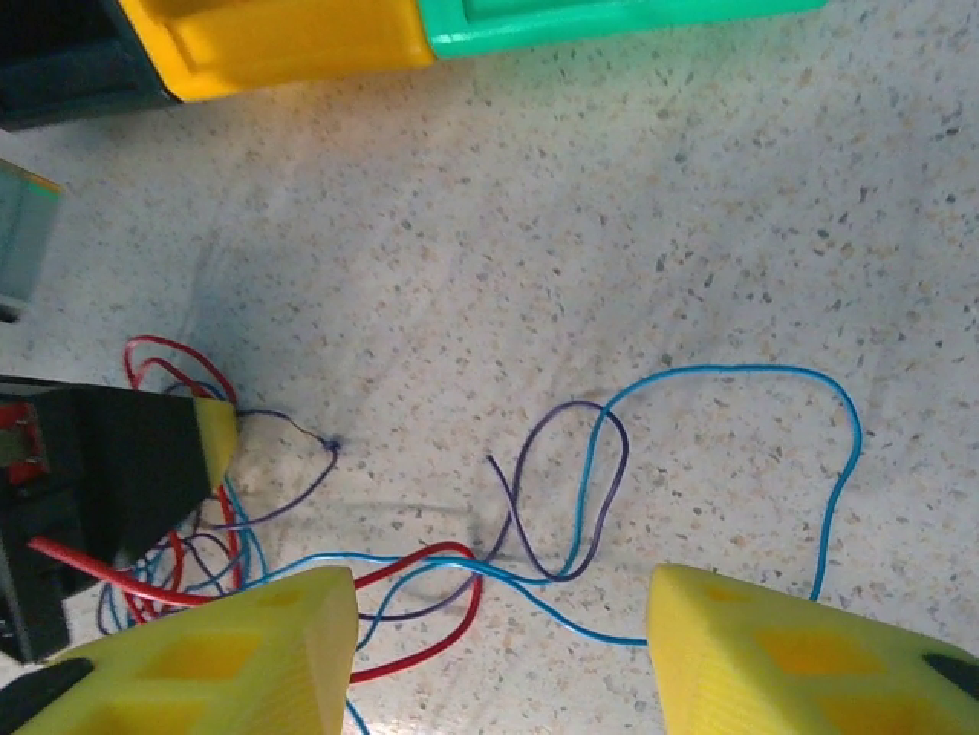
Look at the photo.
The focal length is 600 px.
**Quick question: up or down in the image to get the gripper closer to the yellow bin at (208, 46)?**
Up

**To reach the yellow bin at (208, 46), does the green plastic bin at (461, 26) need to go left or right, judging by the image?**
Left

